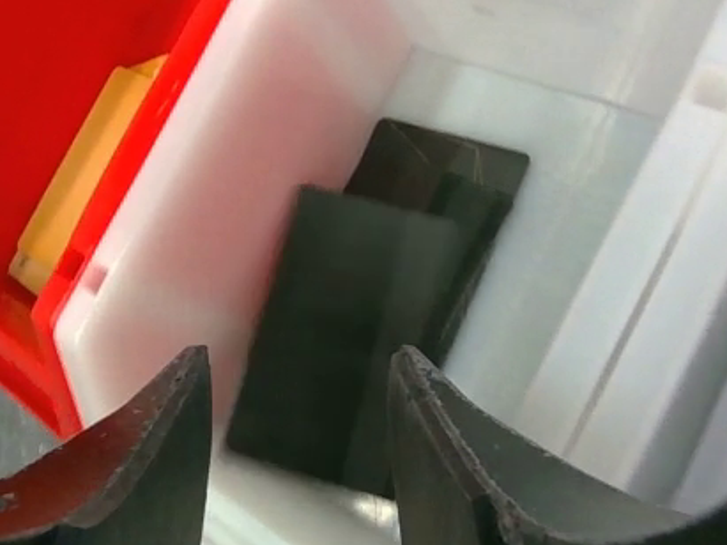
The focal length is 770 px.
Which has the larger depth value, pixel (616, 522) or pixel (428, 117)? Pixel (428, 117).
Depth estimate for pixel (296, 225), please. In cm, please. 23.5 centimetres.
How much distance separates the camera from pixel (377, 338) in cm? 22.5 centimetres.
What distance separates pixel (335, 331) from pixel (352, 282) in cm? 1.6 centimetres.
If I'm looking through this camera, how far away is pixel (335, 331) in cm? 22.7 centimetres.
